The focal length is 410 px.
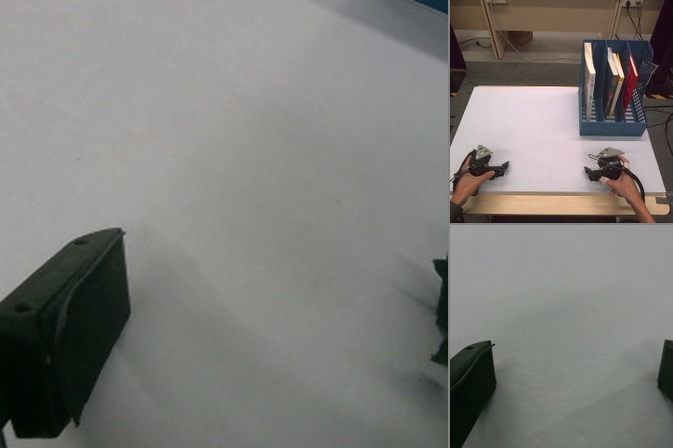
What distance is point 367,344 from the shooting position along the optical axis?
9.8cm

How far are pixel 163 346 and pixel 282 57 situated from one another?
103 mm

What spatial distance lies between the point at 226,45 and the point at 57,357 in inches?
4.69

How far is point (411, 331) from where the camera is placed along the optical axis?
0.099m

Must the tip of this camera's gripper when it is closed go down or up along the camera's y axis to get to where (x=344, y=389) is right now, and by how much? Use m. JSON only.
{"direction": "down", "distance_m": 0.033}

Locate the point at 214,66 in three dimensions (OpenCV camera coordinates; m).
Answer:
(-0.003, -0.054, 0.140)

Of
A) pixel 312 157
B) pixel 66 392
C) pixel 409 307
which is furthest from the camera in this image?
pixel 312 157

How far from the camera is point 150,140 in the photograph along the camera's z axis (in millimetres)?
128

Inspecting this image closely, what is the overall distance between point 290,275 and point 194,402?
39 millimetres

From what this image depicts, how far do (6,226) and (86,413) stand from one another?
57mm

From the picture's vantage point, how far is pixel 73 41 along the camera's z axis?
0.149 metres

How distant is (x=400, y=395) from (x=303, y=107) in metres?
0.088

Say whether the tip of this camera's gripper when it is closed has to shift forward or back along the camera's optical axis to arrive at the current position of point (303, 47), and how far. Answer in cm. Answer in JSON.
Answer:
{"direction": "forward", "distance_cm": 3.0}

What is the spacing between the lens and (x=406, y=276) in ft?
0.343

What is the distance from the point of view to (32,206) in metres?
0.121

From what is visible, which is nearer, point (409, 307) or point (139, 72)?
point (409, 307)

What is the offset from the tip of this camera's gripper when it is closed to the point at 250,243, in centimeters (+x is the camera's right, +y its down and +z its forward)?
(-0.7, -0.1, 0.0)

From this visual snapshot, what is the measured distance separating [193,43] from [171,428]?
0.123 meters

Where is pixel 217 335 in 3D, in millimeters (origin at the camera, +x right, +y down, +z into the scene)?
(-1, 28, 102)

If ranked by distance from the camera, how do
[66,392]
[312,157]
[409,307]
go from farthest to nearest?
[312,157] → [409,307] → [66,392]

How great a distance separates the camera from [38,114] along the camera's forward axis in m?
0.135

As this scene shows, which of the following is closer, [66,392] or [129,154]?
[66,392]

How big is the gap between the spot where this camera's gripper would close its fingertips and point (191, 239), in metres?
0.024

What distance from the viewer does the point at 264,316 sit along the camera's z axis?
4.06 inches

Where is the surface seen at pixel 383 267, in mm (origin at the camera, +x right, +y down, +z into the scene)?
(43, 12, 106)

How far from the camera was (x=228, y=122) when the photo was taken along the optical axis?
0.425 ft
